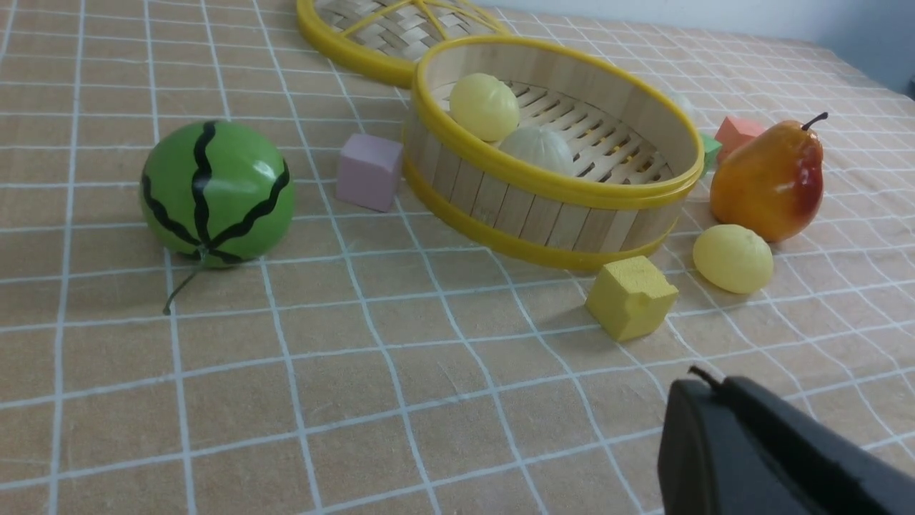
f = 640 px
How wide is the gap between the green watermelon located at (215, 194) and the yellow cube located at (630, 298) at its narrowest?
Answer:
~18.2 centimetres
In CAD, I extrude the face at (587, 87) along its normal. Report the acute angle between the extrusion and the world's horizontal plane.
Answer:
~8°
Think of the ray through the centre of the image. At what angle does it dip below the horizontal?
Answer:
~38°
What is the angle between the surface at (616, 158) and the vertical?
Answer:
~85°
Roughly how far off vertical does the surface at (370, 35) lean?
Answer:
~78°
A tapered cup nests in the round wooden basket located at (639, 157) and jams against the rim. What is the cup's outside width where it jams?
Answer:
~21.0 centimetres
